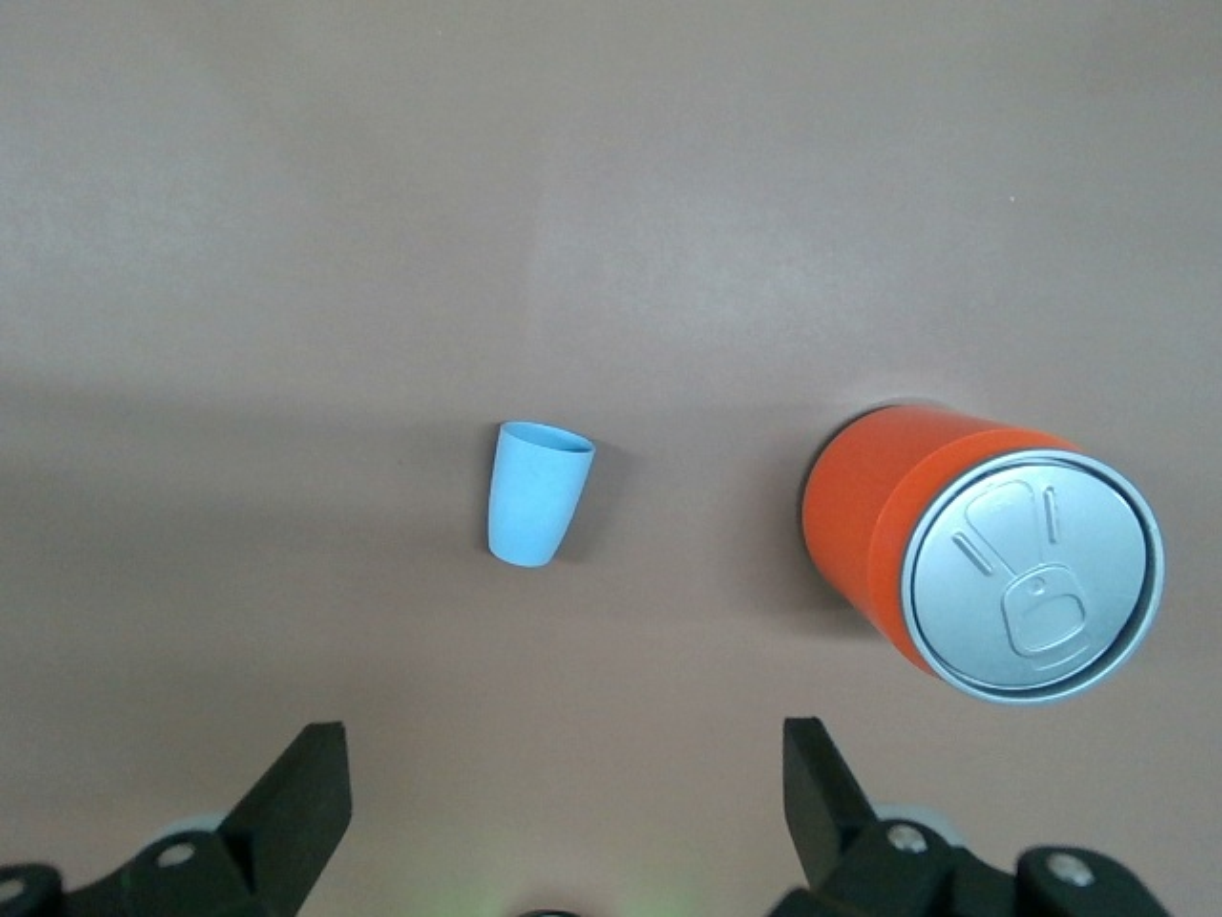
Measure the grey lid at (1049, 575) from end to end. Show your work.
True size ≈ 16.5 cm
Endpoints: (904, 575), (1161, 575)
Size in pixels = 1161 - 904 = 257 px
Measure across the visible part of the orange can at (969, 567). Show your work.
True size ≈ 16.9 cm
Endpoints: (918, 663), (1043, 432)
Size in pixels = sqrt((1043 - 918)^2 + (663 - 432)^2) = 263 px
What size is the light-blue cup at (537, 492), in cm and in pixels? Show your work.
True size ≈ 11.8 cm
Endpoints: (523, 564), (550, 427)
Size in pixels = sqrt((550 - 523)^2 + (564 - 427)^2) = 140 px
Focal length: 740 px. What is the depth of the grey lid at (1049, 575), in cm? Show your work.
Distance from the camera = focal length * true size / size in pixels = 740 * 16.5 / 257 = 47.5 cm
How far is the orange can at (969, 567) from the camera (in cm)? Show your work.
Distance from the camera = focal length * true size / size in pixels = 740 * 16.9 / 263 = 47.6 cm
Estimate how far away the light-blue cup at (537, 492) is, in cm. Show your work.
Distance from the camera = focal length * true size / size in pixels = 740 * 11.8 / 140 = 62.4 cm
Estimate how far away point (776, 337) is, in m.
0.63
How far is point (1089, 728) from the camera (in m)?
0.69
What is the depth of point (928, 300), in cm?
62.5
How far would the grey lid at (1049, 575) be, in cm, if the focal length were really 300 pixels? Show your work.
Distance from the camera = focal length * true size / size in pixels = 300 * 16.5 / 257 = 19.3 cm
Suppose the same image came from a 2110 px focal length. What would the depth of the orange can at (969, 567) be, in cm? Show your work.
Distance from the camera = focal length * true size / size in pixels = 2110 * 16.9 / 263 = 135.6 cm
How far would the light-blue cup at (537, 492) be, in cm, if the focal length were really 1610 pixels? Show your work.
Distance from the camera = focal length * true size / size in pixels = 1610 * 11.8 / 140 = 135.7 cm
